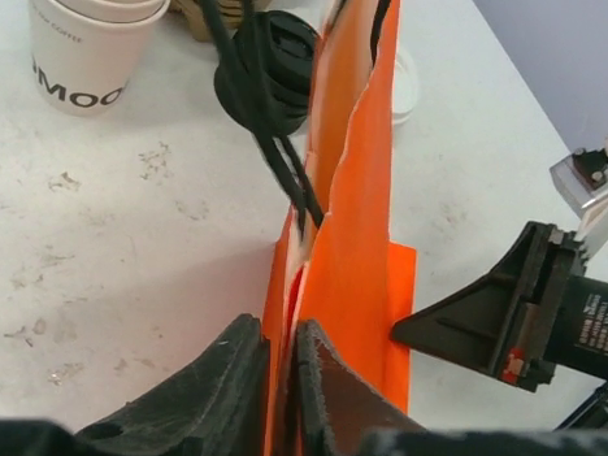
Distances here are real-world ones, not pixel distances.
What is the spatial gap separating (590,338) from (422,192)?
0.261 metres

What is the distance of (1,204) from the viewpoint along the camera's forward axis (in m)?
0.367

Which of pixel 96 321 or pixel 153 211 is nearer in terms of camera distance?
pixel 96 321

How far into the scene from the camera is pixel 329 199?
156mm

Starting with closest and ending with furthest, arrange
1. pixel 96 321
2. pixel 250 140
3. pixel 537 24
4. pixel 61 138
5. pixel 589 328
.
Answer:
pixel 589 328, pixel 96 321, pixel 61 138, pixel 250 140, pixel 537 24

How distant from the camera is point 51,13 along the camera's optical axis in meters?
0.333

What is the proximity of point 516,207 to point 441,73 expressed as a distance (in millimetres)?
175

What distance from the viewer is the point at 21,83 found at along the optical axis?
41.1 centimetres

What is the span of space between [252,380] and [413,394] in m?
0.372

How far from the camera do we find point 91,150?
0.414 metres

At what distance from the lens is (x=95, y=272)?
14.79 inches

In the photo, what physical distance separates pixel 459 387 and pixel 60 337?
32.1 cm

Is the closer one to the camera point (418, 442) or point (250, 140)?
point (418, 442)

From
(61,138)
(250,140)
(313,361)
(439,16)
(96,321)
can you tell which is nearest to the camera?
(313,361)

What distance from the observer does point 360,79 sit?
0.591 feet

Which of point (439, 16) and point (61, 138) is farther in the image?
point (439, 16)

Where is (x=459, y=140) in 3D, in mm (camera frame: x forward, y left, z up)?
(617, -168, 93)

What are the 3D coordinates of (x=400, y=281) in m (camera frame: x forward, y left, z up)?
(0.427, -0.073, -0.041)

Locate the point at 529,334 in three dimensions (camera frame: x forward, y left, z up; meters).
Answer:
(0.328, -0.132, -0.063)

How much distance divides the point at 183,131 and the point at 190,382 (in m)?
0.386

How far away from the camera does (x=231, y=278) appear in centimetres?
42.0

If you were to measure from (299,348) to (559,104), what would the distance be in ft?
2.488

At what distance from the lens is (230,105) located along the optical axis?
479 millimetres
